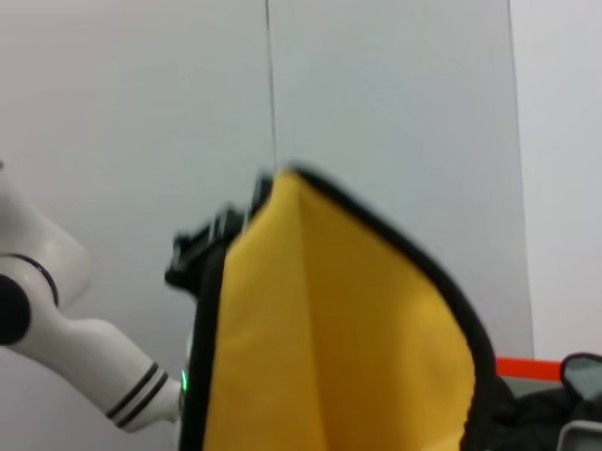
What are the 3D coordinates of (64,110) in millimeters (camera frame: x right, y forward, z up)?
(-296, 700, 142)

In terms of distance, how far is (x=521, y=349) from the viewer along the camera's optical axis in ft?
2.877

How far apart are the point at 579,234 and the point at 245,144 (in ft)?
1.589

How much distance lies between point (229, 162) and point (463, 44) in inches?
15.74

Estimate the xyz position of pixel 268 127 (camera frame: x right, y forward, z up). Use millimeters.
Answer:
(-53, 781, 137)

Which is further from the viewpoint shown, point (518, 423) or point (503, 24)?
point (503, 24)

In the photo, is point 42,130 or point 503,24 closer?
point 42,130

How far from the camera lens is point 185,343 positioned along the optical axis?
739mm

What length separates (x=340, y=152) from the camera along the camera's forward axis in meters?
0.811

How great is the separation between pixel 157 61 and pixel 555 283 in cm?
63.8

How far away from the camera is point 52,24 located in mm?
694

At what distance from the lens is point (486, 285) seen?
0.865 meters

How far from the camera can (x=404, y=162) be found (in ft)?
2.742

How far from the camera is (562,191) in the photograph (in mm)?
828

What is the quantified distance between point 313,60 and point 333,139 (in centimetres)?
11.2

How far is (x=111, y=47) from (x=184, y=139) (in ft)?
0.462

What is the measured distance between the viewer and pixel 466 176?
0.862 meters

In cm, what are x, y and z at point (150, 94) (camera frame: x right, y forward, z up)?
(-19.9, 73.1, 16.9)

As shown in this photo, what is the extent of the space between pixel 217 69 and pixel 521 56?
0.468 m

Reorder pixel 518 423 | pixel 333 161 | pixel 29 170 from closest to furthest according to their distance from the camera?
pixel 518 423 → pixel 29 170 → pixel 333 161

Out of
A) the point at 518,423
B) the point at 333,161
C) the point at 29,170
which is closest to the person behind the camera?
the point at 518,423

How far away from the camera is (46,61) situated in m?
0.693

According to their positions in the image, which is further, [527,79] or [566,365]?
[527,79]
